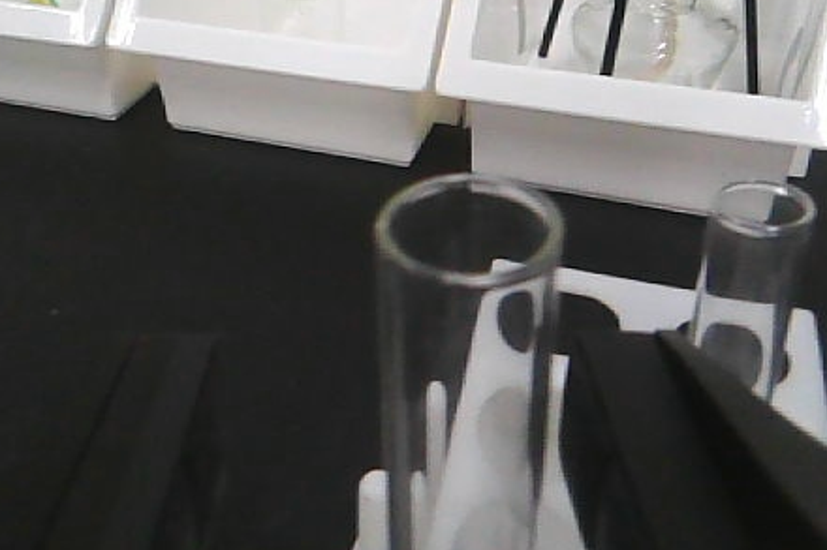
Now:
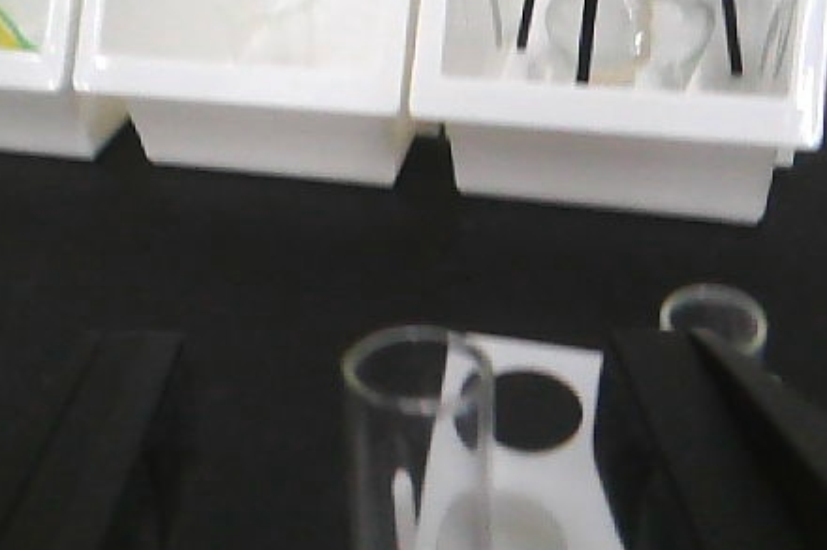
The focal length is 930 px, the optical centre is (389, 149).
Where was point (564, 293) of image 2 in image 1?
hidden
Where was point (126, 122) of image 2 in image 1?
[152, 88]
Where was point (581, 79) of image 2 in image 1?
[605, 74]
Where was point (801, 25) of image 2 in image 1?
[826, 33]
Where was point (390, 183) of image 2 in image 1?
[406, 162]
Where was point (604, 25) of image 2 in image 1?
[630, 28]
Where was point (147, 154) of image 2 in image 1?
[169, 119]
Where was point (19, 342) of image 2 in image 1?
[30, 278]
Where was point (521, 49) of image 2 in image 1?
[543, 54]
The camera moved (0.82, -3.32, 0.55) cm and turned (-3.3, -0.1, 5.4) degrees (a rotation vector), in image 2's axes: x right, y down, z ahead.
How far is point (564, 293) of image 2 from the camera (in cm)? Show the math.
Same point in image 1: hidden, so can't triangulate
Depth by eye ≈ 36.2 cm
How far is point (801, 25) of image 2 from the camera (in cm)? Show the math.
Same point in image 1: (826, 33)
Lens distortion: small
With the camera's turn undone = (826, 33) rotated by (3.3, 0.1, -5.4) degrees = (817, -63)
Parallax in y = -63 − 25 = -88 px
Pixels from centre = -63 − 149 = -212 px
Depth = (focal length × move down − pixels from centre × move ahead) / parallax = (930 × (-3.32) − (-212) × 0.55) / (-88) = (-3087.6 − (-116.6)) / (-88) = -2971 / (-88) = 33.8 cm
